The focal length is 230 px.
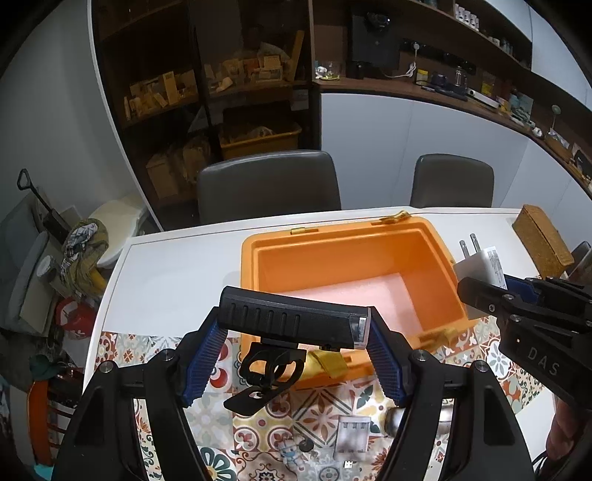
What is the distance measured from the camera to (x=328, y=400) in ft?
0.95

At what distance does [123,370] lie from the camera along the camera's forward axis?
6.3 cm

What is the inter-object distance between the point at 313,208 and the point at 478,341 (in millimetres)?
526

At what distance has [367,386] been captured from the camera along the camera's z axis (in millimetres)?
299

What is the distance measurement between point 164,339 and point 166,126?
3.839 feet

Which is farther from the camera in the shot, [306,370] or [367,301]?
[367,301]

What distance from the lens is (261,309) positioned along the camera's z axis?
0.10 m

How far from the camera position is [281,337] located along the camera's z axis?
0.326 feet

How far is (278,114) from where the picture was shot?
1058 mm

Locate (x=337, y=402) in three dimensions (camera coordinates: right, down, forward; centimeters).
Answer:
(6.8, 23.0, 28.7)

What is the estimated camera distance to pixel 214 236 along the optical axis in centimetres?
52.8

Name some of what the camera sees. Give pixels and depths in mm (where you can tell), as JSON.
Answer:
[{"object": "adapter", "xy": [481, 265], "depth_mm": 114}, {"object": "clear plastic case", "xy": [350, 433]}, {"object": "open orange box", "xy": [251, 259], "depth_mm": 294}, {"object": "black bracket", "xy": [271, 366], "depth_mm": 100}, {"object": "small figurine", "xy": [291, 453]}, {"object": "patterned mat", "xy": [325, 411], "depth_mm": 279}]

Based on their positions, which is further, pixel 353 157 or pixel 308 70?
pixel 353 157

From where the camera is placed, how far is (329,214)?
0.56 metres

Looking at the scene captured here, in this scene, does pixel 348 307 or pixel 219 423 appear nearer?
pixel 348 307

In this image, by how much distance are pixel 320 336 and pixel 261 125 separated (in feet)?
3.58

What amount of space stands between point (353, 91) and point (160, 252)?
2.675 ft

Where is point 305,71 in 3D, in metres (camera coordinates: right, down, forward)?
(0.047, -0.693, 0.677)
